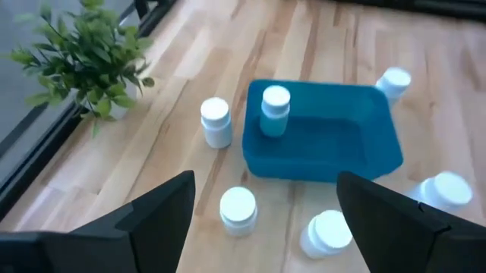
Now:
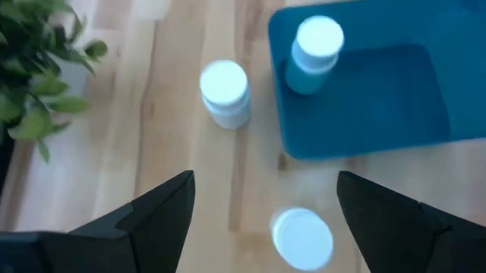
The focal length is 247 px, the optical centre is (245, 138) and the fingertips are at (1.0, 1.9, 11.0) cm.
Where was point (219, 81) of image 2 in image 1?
[213, 107]
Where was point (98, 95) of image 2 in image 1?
[138, 112]
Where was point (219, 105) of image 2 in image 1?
[209, 119]
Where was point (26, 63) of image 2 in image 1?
[110, 79]
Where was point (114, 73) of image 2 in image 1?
[152, 102]
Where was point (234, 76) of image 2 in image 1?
[222, 105]
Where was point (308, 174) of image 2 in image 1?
[261, 191]
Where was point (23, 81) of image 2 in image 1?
[105, 87]
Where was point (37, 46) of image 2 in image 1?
[119, 72]
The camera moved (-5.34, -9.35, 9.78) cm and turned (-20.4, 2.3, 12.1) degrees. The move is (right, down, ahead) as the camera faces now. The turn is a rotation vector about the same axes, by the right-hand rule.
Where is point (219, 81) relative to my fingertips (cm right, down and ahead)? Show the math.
Same point in image 1: (213, 107)
Lens distortion: small
Corrected for the turn = (213, 107) rotated by (20.4, -2.3, -12.1) degrees = (182, 19)
Disparity in y = 19 - 81 = -62 px
Pixels from centre = 19 - 138 = -119 px
Depth = (focal length · move down - pixels from centre · move ahead) / disparity = (247 · (-9.35) - (-119) · 9.78) / (-62) = (-2309.45 - (-1163.82)) / (-62) = -1145.63 / (-62) = 18.5 cm
Right of the camera = (x - centre x) · depth / focal length = (219 - 245) · 18.5 / 247 = -1.9 cm
Down from the camera = (y - centre y) · depth / focal length = (81 - 138) · 18.5 / 247 = -4.3 cm
From the fingertips = (right, down, depth) - fingertips = (-1.9, -4.3, 18.5) - (1.0, 1.9, 11.0) = (-2.9, -6.2, 7.5) cm
If I closed now, would that point be between the fingertips? no
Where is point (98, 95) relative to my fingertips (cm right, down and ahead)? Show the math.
Same point in image 1: (138, 112)
Lens distortion: small
Corrected for the turn = (138, 112) rotated by (20.4, -2.3, -12.1) degrees = (102, 43)
Disparity in y = 43 - 95 = -52 px
Pixels from centre = 43 - 138 = -95 px
Depth = (focal length · move down - pixels from centre · move ahead) / disparity = (247 · (-9.35) - (-95) · 9.78) / (-52) = (-2309.45 - (-929.1)) / (-52) = -1380.35 / (-52) = 26.5 cm
Right of the camera ≈ -15.9 cm
Down from the camera ≈ -4.8 cm
From the fingertips = (right, down, depth) - fingertips = (-15.9, -4.8, 26.5) - (1.0, 1.9, 11.0) = (-16.9, -6.7, 15.5) cm
If I closed now, would that point be between the fingertips? no
